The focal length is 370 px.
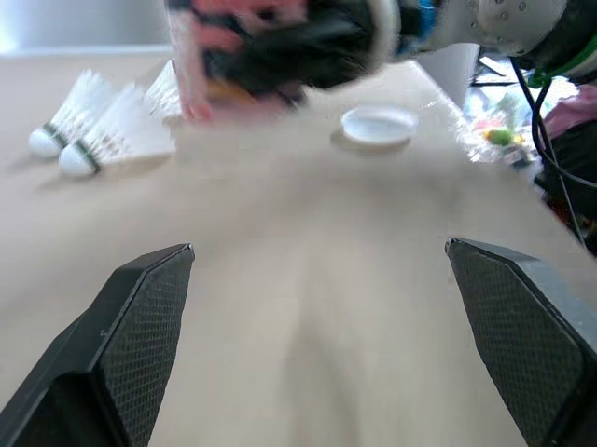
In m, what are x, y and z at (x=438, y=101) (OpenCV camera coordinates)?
(0.159, -0.138, 0.416)

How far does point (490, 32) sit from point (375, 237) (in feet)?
0.548

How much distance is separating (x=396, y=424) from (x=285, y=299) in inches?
2.83

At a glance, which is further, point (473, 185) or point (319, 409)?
point (473, 185)

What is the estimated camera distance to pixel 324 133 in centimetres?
34.3

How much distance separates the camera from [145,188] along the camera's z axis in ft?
0.869

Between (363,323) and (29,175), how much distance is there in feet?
0.938

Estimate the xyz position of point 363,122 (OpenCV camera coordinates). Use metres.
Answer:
(0.062, -0.097, 0.354)

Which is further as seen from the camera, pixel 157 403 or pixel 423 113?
pixel 423 113

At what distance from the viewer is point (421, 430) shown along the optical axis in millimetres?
122

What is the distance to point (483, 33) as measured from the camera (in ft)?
0.814

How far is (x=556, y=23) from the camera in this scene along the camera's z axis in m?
0.233

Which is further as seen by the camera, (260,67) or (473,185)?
(473,185)

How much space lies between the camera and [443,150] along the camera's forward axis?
12.24 inches

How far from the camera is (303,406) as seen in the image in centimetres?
13.1

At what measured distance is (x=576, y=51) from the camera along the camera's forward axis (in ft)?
0.795

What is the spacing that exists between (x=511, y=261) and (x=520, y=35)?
0.238 m

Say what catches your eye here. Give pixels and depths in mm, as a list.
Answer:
- white lid [378, 123]: 355 mm
